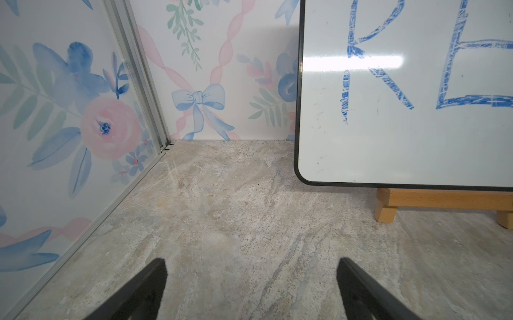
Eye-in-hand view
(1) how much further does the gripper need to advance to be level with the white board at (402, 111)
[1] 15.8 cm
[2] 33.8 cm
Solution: 1
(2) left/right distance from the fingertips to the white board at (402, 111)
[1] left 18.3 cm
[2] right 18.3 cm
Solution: 2
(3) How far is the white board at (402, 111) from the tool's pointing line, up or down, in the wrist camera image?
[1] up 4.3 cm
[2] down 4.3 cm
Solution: 1
